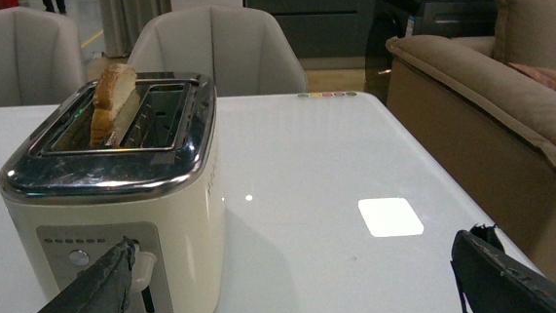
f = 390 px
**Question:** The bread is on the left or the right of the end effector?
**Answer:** Left

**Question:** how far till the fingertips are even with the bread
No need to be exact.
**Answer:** 24 centimetres

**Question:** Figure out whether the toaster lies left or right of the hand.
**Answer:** Left

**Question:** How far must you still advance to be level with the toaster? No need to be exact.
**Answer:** 13 centimetres

